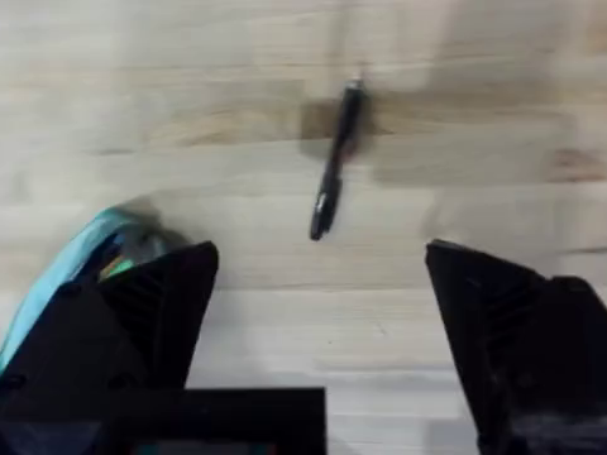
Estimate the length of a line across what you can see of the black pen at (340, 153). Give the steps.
True size ≈ 13.2 cm
Endpoints: (318, 239), (360, 79)
Size in the image = √((360 - 318)² + (239 - 79)²) = 165 px
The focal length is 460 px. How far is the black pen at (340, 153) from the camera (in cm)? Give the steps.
Distance = focal length · true size / size in the image = 460 · 13.2 / 165 = 36.8 cm
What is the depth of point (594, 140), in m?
0.332
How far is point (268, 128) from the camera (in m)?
0.366
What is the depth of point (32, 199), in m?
0.426
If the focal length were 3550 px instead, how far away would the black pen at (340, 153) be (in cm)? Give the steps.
Distance = focal length · true size / size in the image = 3550 · 13.2 / 165 = 284.0 cm
